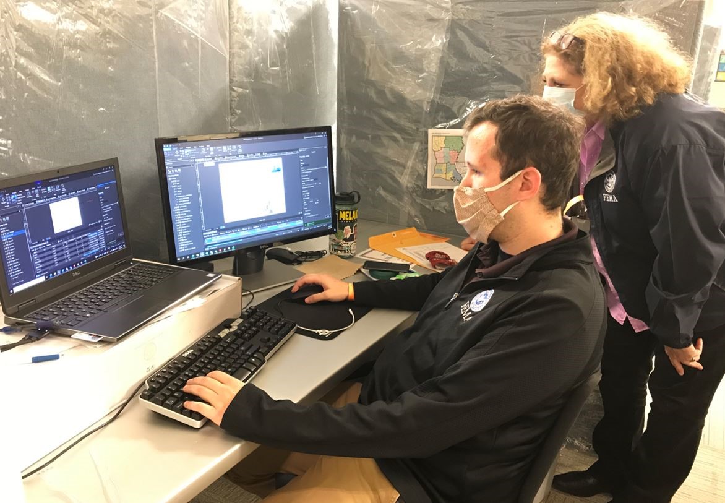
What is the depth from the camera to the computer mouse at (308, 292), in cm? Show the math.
Edge pixels: (290, 298), (321, 285)
Real size across the view ≈ 9.5 cm
Size in the image = √((321 - 290)² + (298 - 285)²) = 34 px
Focal length ≈ 550 px
Depth = focal length · real size / size in the image = 550 · 9.5 / 34 = 153.7 cm
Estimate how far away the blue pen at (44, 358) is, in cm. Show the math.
Edge pixels: (31, 360), (60, 356)
Real size across the view ≈ 4.9 cm
Size in the image = √((60 - 31)² + (360 - 356)²) = 29 px
Depth = focal length · real size / size in the image = 550 · 4.9 / 29 = 92.9 cm
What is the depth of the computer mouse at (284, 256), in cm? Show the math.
Edge pixels: (265, 251), (302, 262)
Real size across the view ≈ 12.9 cm
Size in the image = √((302 - 265)² + (262 - 251)²) = 39 px
Depth = focal length · real size / size in the image = 550 · 12.9 / 39 = 181.9 cm
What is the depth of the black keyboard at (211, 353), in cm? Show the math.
Edge pixels: (162, 415), (269, 313)
Real size across the view ≈ 30.6 cm
Size in the image = √((269 - 162)² + (415 - 313)²) = 148 px
Depth = focal length · real size / size in the image = 550 · 30.6 / 148 = 113.7 cm
